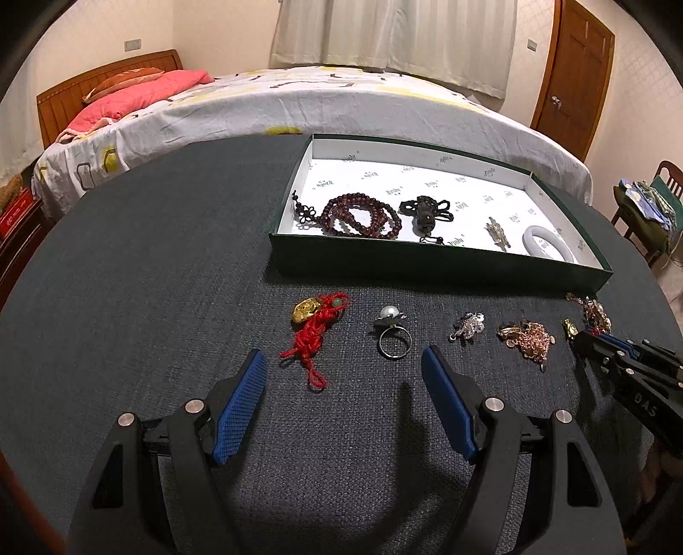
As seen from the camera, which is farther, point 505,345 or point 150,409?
point 505,345

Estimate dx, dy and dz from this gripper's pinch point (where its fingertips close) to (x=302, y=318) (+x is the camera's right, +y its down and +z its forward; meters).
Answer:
(-0.024, -0.016, 0.017)

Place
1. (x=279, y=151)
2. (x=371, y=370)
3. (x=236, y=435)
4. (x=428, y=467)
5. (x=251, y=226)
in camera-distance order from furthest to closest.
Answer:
(x=279, y=151) > (x=251, y=226) > (x=371, y=370) > (x=428, y=467) > (x=236, y=435)

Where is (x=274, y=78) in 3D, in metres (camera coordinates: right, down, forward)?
(-0.267, -0.787, 0.737)

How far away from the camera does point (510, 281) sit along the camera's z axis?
0.174 metres

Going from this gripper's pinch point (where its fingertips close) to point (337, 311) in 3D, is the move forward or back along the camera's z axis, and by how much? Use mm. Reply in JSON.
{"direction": "forward", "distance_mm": 23}

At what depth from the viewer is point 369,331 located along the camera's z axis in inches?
5.98

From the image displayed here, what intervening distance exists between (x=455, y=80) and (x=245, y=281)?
194.0cm

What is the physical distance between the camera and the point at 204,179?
0.284 meters

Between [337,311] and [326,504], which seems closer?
[326,504]

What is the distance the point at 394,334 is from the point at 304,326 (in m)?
0.053

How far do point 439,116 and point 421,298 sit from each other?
1.516 ft

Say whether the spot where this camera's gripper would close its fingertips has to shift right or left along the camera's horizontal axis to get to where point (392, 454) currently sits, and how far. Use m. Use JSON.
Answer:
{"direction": "right", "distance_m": 0.023}

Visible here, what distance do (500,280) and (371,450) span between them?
150mm

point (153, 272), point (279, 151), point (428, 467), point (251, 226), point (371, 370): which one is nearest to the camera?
point (428, 467)

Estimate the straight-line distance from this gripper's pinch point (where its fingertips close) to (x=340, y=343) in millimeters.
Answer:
15

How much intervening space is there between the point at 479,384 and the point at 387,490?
0.079 meters

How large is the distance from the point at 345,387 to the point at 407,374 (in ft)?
0.113

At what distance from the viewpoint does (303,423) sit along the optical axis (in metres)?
0.115

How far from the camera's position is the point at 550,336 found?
15.1cm

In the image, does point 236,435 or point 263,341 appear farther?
point 263,341

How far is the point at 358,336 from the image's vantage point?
5.89 inches

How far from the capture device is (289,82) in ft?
1.965

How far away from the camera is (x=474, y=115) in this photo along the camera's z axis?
41.8 centimetres

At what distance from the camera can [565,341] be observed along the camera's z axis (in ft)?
0.493

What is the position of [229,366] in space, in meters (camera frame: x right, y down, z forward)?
(-0.064, 0.045, 0.131)

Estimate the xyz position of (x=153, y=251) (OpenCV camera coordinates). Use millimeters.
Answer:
(-172, -31, 188)
